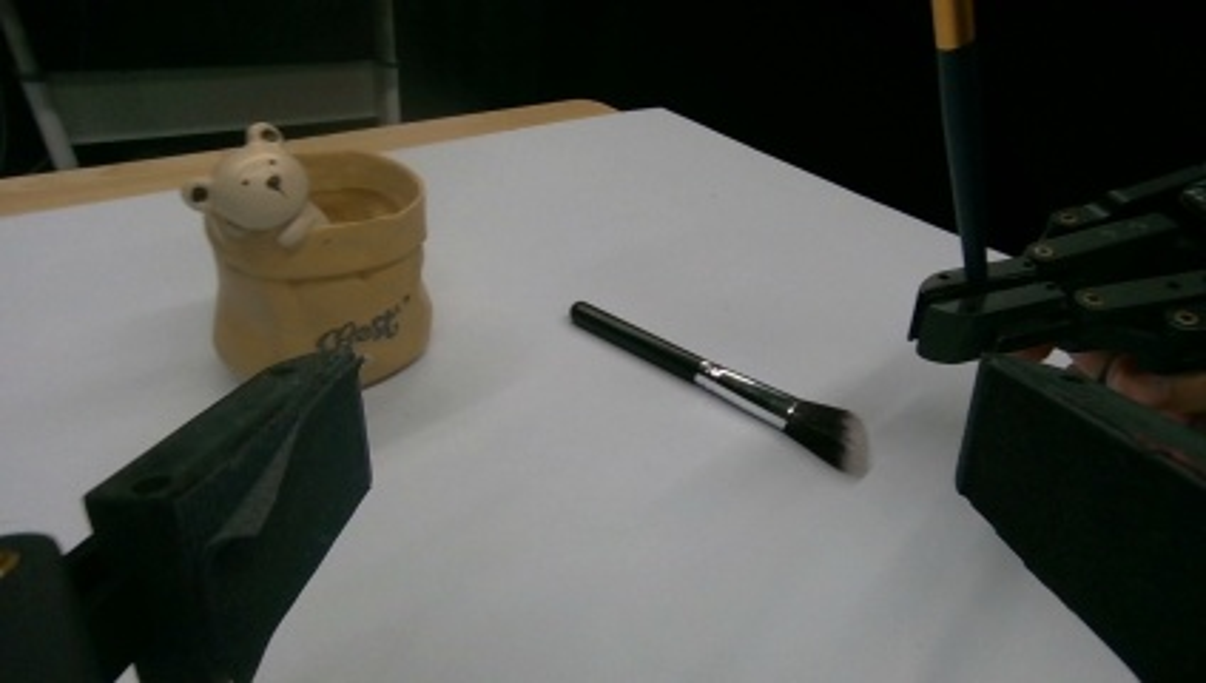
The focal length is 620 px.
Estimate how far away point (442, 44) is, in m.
2.122
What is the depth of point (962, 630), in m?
0.212
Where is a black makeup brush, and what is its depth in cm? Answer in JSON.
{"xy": [721, 382], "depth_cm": 28.2}
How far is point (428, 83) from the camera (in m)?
2.166
